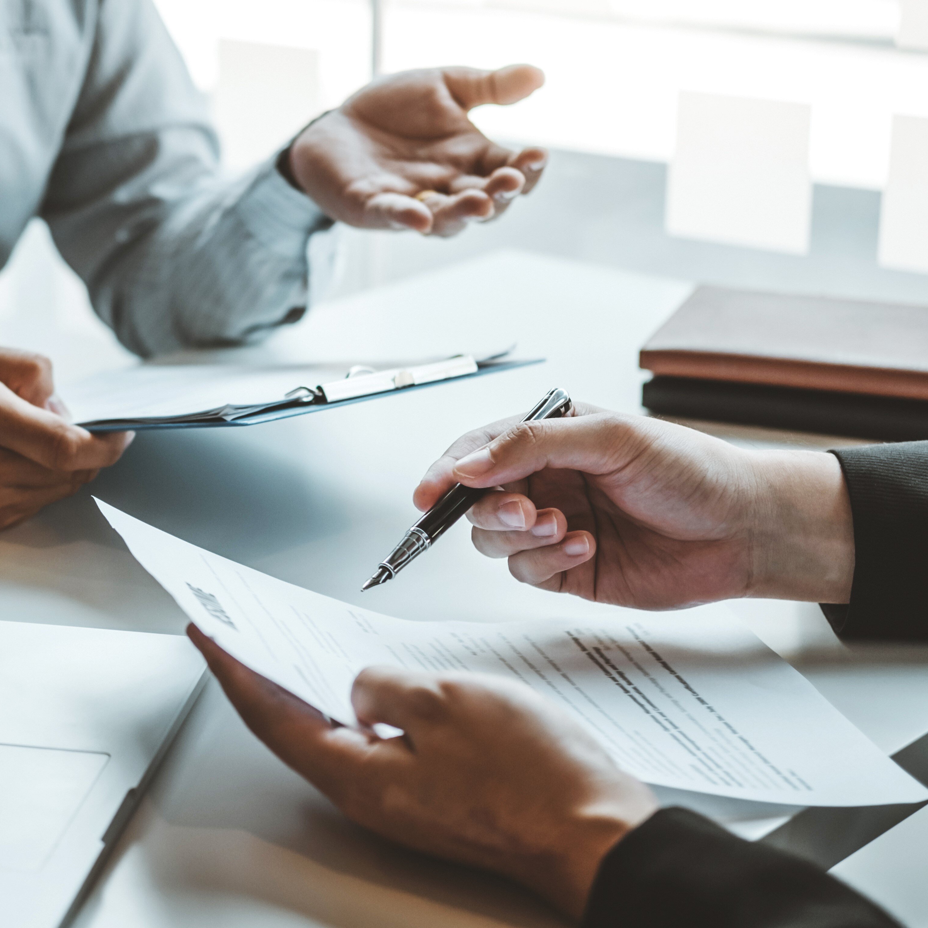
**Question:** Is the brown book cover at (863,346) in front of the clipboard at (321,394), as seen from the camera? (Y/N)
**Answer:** N.

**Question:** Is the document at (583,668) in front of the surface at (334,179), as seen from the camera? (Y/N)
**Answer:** Y.

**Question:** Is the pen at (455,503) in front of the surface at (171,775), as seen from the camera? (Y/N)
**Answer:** N.

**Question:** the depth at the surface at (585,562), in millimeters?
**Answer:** 713 mm, roughly.

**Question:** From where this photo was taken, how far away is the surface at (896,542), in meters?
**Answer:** Close to 0.695 m.

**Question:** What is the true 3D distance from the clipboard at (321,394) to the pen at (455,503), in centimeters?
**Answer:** approx 9.2 cm

